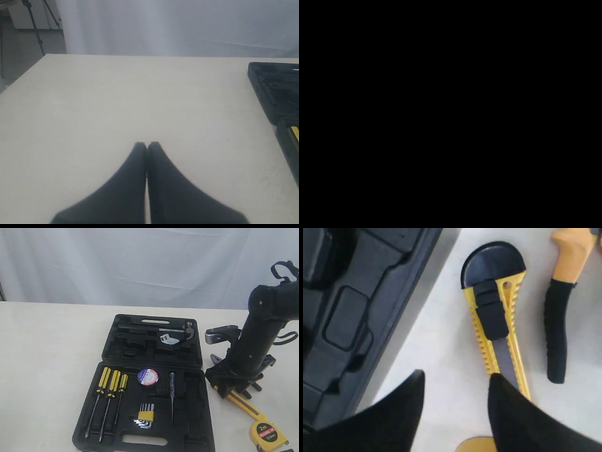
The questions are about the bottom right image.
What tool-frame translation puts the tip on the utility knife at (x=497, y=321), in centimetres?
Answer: right by 2.6cm, then up by 3.1cm, then forward by 2.8cm
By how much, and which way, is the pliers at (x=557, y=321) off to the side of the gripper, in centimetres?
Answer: right by 6.0cm
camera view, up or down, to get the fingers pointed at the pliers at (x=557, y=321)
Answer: up
